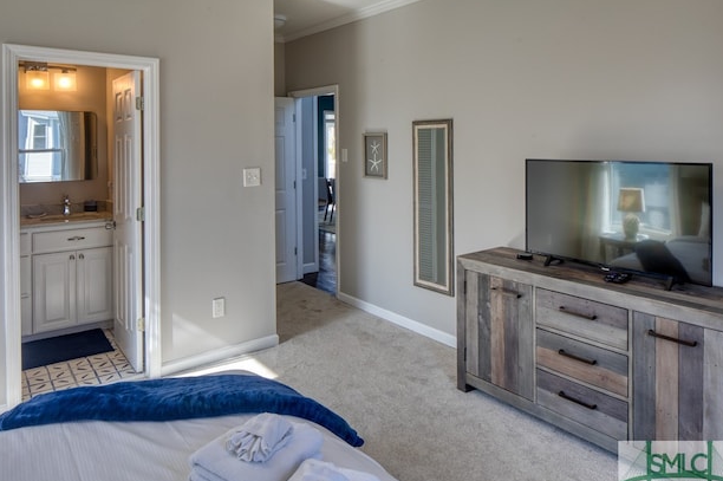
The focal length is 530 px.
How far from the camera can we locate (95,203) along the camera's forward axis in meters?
4.52

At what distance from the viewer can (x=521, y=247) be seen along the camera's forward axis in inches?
138

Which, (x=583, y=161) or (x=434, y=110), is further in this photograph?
(x=434, y=110)

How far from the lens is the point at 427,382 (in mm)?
3431

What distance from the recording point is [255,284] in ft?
13.0

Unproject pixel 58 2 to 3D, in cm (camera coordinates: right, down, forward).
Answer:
(-169, -133, 297)

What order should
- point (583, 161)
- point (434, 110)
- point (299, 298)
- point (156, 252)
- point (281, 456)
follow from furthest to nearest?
point (299, 298) > point (434, 110) > point (156, 252) > point (583, 161) > point (281, 456)

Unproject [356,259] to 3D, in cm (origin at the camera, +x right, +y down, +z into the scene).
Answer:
(-5, 18, 509)

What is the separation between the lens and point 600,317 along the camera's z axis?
8.28ft

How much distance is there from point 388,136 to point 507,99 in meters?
1.25

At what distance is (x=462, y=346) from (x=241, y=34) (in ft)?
8.44

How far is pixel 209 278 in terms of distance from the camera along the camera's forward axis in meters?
3.71

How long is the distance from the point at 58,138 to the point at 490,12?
3.48m

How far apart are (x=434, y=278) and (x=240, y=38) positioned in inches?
89.8

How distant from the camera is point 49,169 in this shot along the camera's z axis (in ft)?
14.2

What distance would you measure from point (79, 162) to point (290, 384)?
2.68m

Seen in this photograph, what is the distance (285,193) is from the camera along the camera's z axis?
5968mm

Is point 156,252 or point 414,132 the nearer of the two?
point 156,252

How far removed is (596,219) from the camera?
2730mm

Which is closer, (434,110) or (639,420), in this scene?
(639,420)

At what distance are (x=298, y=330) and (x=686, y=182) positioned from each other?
9.98 feet

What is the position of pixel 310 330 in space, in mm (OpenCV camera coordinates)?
(-430, 752, 4450)

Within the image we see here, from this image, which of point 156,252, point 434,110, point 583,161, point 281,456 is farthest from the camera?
point 434,110
